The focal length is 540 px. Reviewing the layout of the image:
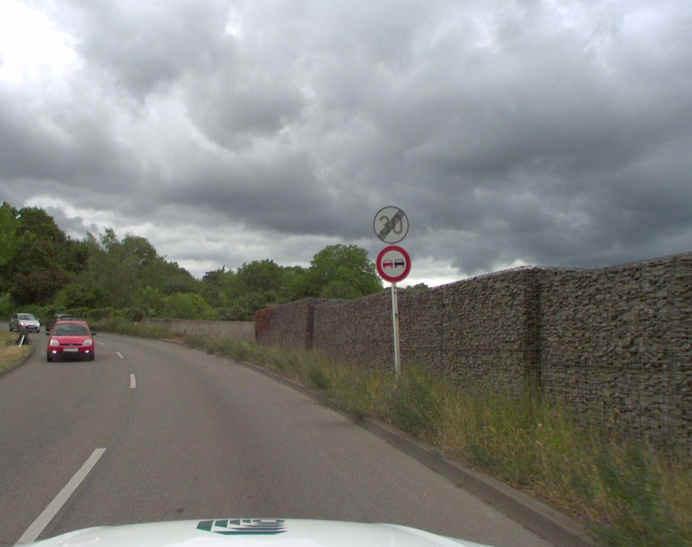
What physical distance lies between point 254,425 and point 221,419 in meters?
0.74

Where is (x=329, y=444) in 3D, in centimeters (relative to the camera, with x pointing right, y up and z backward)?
(-24, -204, -648)

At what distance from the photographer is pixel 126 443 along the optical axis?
6302 mm

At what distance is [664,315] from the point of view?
17.8 ft

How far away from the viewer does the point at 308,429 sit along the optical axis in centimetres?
728

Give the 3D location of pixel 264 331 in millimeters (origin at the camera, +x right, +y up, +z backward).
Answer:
(-3293, -2232, -20705)

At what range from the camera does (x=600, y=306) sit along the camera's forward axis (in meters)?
6.31

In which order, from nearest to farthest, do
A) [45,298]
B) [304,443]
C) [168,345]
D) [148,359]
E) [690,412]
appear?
[690,412], [304,443], [148,359], [168,345], [45,298]

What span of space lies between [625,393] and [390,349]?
530 cm

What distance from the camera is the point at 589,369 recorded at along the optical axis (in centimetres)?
638

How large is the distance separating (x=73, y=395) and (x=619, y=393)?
9.31 meters

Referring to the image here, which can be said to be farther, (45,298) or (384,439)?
(45,298)

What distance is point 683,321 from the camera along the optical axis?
5.15m

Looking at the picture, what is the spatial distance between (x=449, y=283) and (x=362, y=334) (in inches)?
152

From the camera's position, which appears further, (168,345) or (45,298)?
(45,298)

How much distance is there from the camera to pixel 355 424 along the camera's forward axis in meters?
7.75

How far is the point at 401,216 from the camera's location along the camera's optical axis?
9.07 m

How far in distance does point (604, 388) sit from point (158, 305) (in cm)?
6420

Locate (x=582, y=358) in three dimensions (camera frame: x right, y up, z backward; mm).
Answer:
(2466, -932, -6476)

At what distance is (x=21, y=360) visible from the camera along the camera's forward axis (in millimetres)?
16470

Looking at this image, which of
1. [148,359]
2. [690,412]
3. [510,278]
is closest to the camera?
[690,412]

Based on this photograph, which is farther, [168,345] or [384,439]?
[168,345]

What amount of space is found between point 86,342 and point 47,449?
1432 cm
